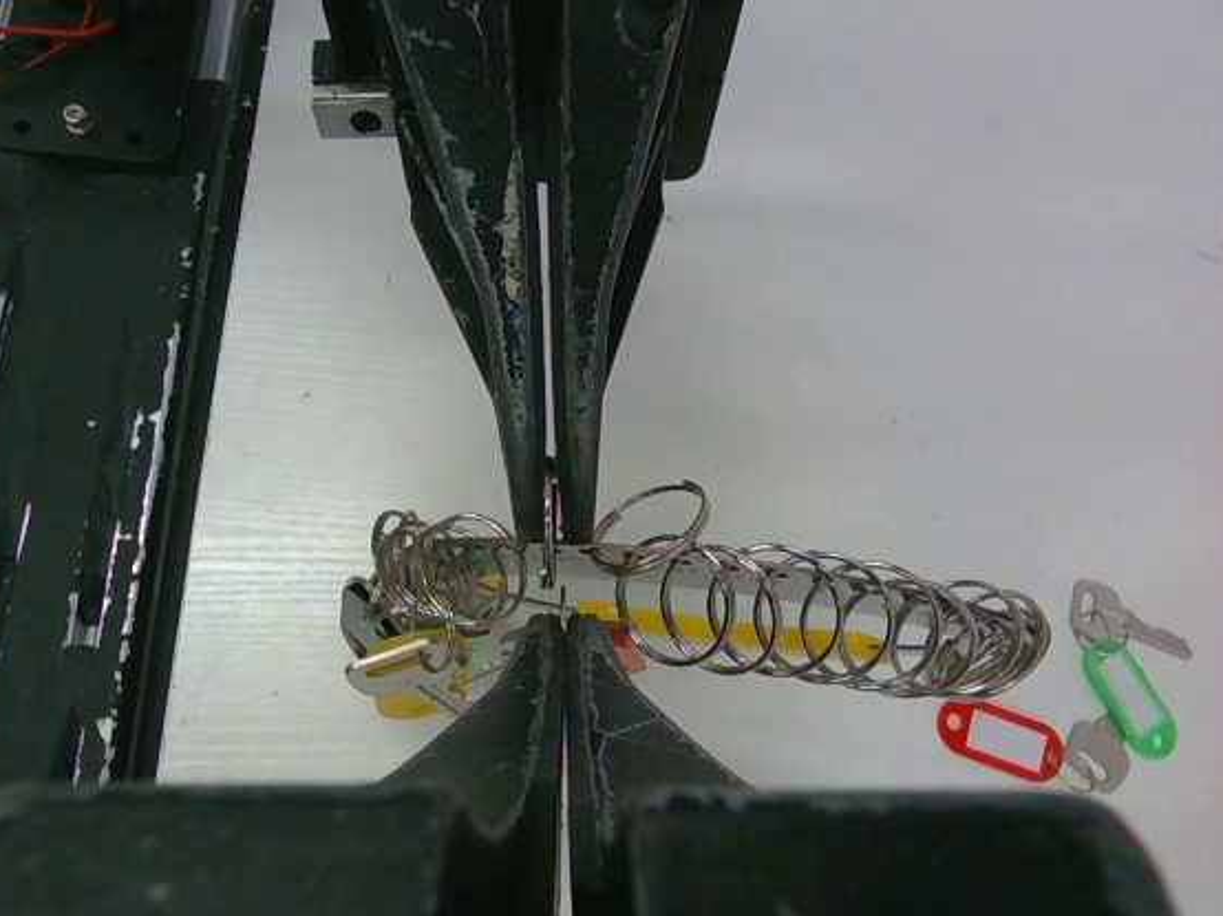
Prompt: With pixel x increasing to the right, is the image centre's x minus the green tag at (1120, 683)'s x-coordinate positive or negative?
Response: negative

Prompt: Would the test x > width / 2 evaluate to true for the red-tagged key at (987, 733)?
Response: yes

